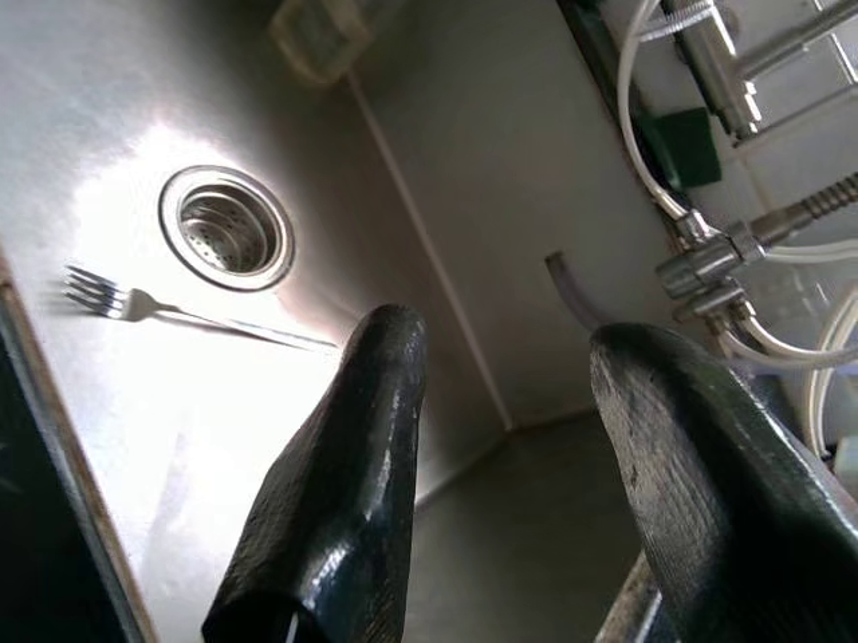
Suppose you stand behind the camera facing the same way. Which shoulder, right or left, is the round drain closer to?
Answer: Left
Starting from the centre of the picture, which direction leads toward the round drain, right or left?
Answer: Left
